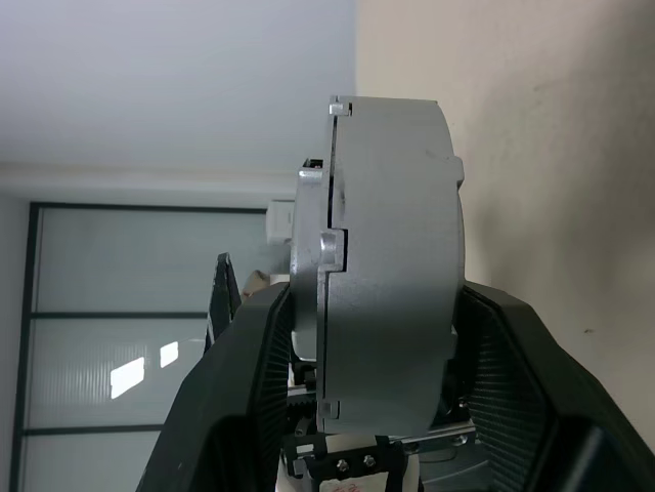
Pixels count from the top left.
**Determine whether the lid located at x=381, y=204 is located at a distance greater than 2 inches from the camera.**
yep

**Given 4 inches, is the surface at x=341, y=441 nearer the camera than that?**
nope

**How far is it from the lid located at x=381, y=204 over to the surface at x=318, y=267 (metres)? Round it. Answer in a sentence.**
The actual distance between the lid located at x=381, y=204 and the surface at x=318, y=267 is close to 0.02 metres.

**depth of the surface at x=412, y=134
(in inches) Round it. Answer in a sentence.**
The camera is separated from the surface at x=412, y=134 by 4 inches.

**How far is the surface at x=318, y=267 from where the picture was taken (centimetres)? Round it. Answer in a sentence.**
Seen from the camera, the surface at x=318, y=267 lies at a depth of 8 centimetres.

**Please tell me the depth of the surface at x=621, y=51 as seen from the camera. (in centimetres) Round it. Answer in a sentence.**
The surface at x=621, y=51 appears at a camera distance of 15 centimetres.

